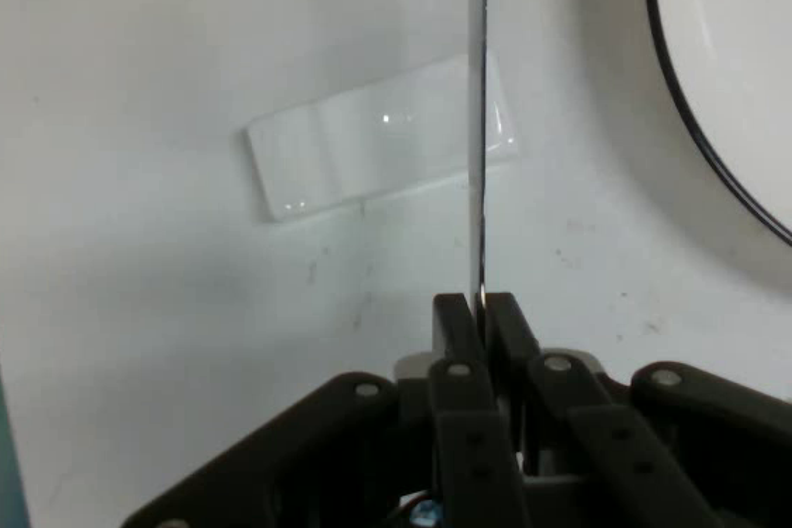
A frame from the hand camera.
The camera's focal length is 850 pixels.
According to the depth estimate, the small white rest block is 9.7 inches from the camera.
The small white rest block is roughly 1.2 inches across.
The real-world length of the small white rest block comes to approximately 2.5 inches.
